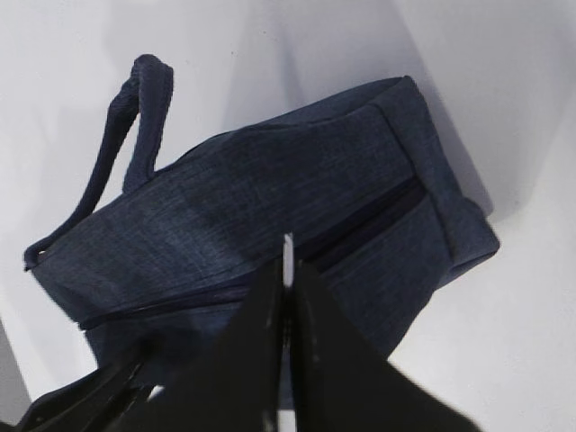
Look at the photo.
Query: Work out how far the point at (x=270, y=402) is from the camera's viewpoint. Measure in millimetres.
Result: Roughly 62 mm.
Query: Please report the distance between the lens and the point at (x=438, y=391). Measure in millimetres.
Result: Roughly 360 mm.
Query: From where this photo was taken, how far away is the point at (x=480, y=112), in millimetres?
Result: Roughly 291 mm.
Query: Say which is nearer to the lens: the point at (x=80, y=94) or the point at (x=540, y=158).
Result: The point at (x=540, y=158).
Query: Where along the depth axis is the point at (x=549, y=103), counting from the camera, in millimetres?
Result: Roughly 271 mm.
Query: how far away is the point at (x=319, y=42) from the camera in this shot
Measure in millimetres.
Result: Roughly 337 mm.
